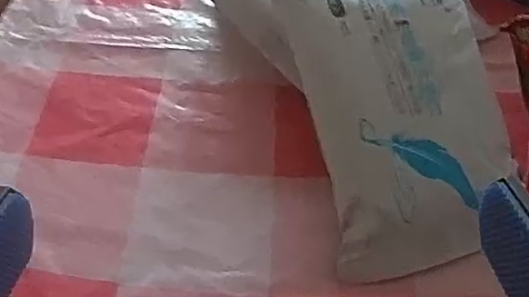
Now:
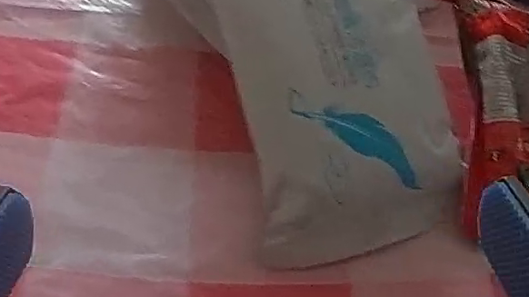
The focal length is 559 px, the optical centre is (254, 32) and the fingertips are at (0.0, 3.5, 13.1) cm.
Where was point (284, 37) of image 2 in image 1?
[354, 71]
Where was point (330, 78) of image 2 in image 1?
[397, 107]
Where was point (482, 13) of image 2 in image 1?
out of view
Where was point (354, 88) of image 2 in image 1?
[420, 116]
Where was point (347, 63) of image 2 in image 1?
[412, 93]
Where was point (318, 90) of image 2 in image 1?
[387, 119]
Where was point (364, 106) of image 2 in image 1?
[429, 133]
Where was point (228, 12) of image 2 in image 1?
[303, 49]
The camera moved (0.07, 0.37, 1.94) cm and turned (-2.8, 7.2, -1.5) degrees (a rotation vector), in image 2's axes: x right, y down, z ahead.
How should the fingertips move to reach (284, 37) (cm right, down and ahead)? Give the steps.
Same point in image 1: (354, 71)
Lens distortion: small
Without the rotation = (354, 71) rotated by (2.8, -7.2, 1.5) degrees = (282, 45)
Parallax in y = 45 − 37 = 8 px, too small to triangulate
Depth ≈ 20.4 cm
Right of the camera = (x − centre x) × depth / focal length = (284 − 254) × 20.4 / 559 = 1.1 cm
Down from the camera = (y − centre y) × depth / focal length = (37 − 32) × 20.4 / 559 = 0.2 cm
Offset = (right, down, depth) − fingertips = (1.1, 0.2, 20.4) − (0.0, 3.5, 13.1) = (1.1, -3.3, 7.3) cm
Between the fingers? no
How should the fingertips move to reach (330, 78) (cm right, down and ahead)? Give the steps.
Same point in image 1: (397, 107)
Lens distortion: small
Without the rotation = (397, 107) rotated by (2.8, -7.2, 1.5) degrees = (322, 81)
Parallax in x = 322 − 330 = -8 px, too small to triangulate
Depth ≈ 20.1 cm
Right of the camera = (x − centre x) × depth / focal length = (330 − 254) × 20.1 / 559 = 2.7 cm
Down from the camera = (y − centre y) × depth / focal length = (78 − 32) × 20.1 / 559 = 1.7 cm
Offset = (right, down, depth) − fingertips = (2.7, 1.7, 20.1) − (0.0, 3.5, 13.1) = (2.7, -1.8, 7.0) cm
Between the fingers? no
